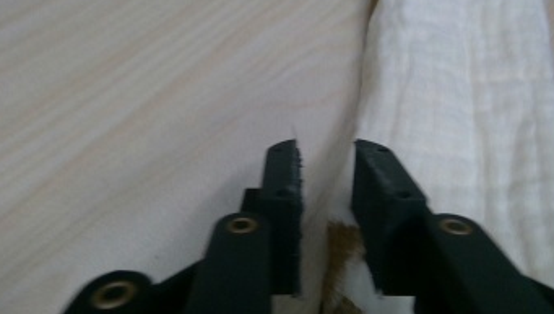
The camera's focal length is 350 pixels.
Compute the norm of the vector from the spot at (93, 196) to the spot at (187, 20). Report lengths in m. 0.087 metres.
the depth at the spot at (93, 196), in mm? 128 millimetres.
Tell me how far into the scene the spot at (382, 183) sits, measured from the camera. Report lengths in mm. 78 millimetres.
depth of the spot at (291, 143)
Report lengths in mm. 100 millimetres.
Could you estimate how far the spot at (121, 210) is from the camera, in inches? 5.0 inches.
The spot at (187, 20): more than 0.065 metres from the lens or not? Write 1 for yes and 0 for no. 1
